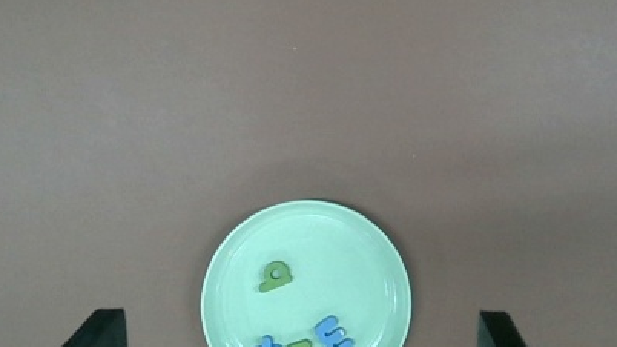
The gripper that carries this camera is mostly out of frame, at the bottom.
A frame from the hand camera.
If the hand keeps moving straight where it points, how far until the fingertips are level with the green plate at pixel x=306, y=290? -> 41 cm
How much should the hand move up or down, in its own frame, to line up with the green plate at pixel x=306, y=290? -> 14 cm down
